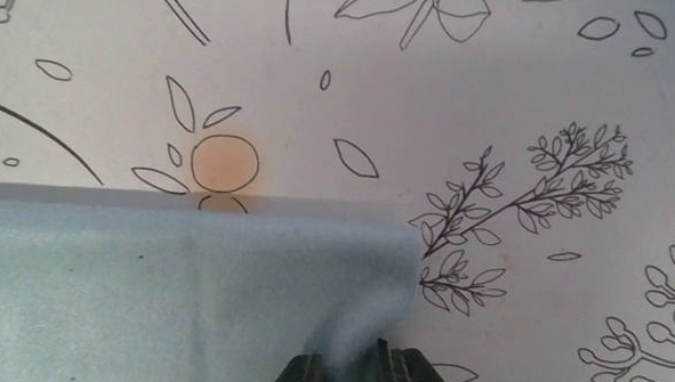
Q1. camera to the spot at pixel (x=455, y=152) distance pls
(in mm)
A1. 88 mm.

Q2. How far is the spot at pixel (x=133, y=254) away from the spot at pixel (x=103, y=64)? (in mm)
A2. 35 mm.

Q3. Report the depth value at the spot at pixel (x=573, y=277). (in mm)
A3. 89 mm.

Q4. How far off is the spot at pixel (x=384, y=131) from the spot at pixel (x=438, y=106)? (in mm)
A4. 10 mm.

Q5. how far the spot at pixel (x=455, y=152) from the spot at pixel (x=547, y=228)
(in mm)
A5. 22 mm.

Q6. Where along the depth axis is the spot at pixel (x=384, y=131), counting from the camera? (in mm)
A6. 88 mm.

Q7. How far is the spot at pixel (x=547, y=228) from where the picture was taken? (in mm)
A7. 88 mm.

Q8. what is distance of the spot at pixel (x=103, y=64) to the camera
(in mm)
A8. 90 mm.

